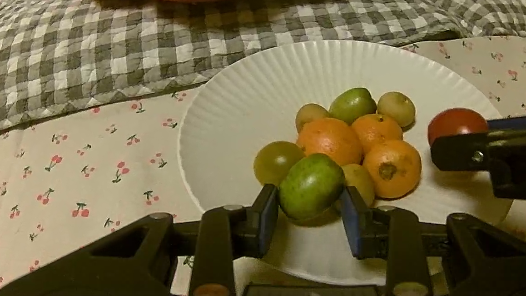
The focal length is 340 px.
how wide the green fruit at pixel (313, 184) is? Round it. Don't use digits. Three centimetres.
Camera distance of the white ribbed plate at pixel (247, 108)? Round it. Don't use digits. Twenty-three centimetres.
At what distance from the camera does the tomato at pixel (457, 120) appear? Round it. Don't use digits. Seventeen centimetres.
